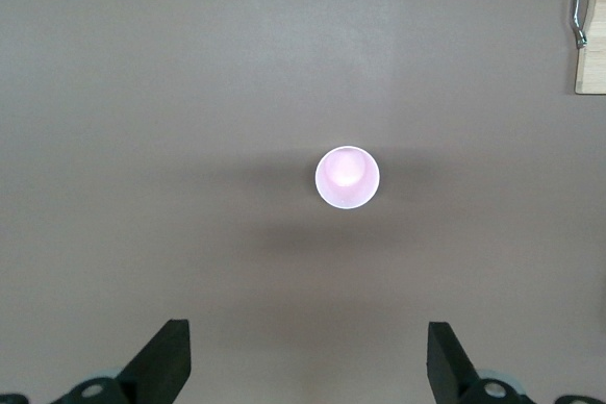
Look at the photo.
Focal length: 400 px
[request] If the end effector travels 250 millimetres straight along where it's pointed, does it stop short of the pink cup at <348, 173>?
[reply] yes
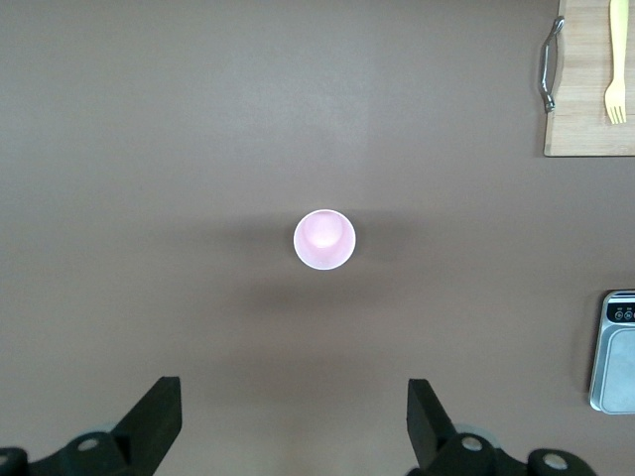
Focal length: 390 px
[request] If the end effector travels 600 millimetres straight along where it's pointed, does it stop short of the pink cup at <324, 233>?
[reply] no
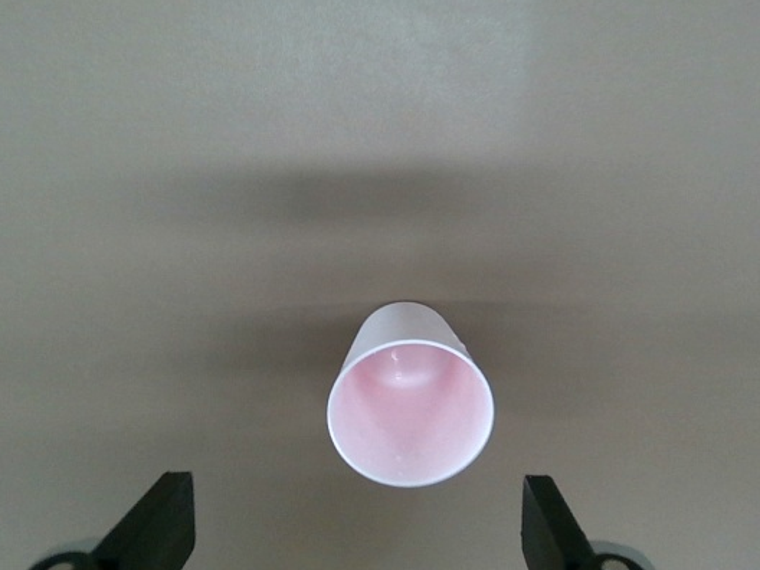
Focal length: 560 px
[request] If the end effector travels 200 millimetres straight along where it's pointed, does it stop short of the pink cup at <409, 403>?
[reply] no
